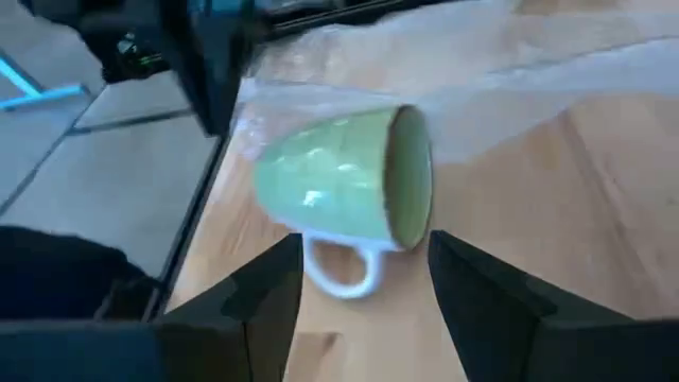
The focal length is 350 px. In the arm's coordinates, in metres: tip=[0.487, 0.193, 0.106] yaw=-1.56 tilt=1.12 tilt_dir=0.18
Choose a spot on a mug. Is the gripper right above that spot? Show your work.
Mug: at (343, 174)
Where the gripper would land: (423, 357)
Offset right in the picture: about -0.019 m
Offset up in the picture: about 0.073 m
Picture right, in the arm's axes = (cos(yaw), sin(yaw)) = (cos(-1.56), sin(-1.56)) = (0.011, -1.000)
Picture up, in the arm's axes = (-sin(yaw), cos(yaw)) = (1.000, 0.011)
Move = offset right * picture right + offset up * picture up = -0.019 * (0.011, -1.000) + 0.073 * (1.000, 0.011) = (0.073, 0.020) m
Goal = tip + move = (0.487, 0.193) + (0.073, 0.020) = (0.560, 0.213) m
Distance to move = sqrt(0.073^2 + 0.020^2) = 0.076 m
Lined up (within 0.02 m)? 0.076 >= 0.02, so no
